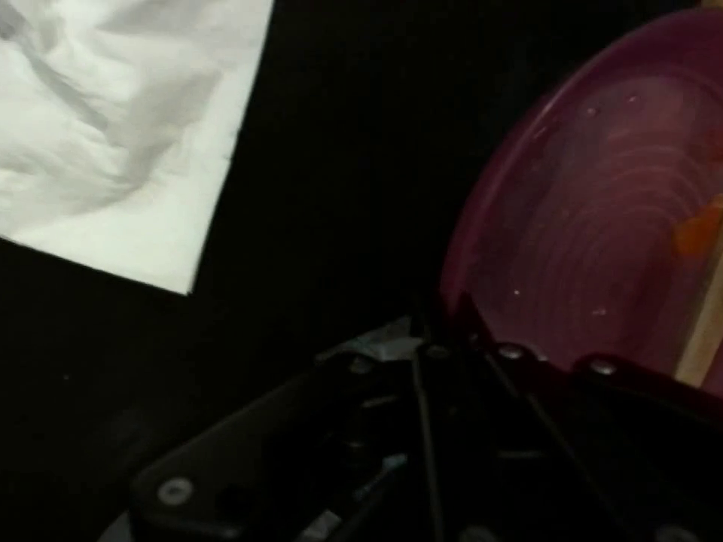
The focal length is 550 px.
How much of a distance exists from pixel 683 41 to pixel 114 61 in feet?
0.699

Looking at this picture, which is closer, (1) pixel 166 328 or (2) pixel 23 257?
(2) pixel 23 257

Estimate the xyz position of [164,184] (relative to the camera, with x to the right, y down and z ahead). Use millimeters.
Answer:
(-96, -42, 266)

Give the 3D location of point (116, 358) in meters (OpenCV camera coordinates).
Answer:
(-0.130, 0.046, 0.286)

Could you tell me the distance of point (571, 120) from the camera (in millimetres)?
172

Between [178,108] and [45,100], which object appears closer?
[45,100]

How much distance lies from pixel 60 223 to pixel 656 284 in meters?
0.250

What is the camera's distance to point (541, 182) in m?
0.178

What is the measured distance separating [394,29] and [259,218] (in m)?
0.129

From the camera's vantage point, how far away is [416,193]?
0.348 meters

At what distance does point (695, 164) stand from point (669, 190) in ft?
0.037

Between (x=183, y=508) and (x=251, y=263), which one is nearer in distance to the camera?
(x=183, y=508)

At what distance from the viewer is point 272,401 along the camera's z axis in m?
0.107

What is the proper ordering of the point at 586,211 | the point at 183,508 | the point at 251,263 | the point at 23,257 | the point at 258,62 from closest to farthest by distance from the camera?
the point at 183,508 → the point at 586,211 → the point at 23,257 → the point at 258,62 → the point at 251,263

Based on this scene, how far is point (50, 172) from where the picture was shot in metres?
0.241

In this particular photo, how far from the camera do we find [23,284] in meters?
0.255

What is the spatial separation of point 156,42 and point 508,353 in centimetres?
20.7

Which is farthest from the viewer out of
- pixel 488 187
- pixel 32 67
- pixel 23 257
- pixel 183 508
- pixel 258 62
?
pixel 258 62

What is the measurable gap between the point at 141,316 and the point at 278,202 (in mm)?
95

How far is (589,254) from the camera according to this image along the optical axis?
0.628 ft

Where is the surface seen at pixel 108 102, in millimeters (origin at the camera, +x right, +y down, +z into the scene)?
(-109, -73, 234)

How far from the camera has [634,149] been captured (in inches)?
7.26

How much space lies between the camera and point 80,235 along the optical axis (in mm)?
254
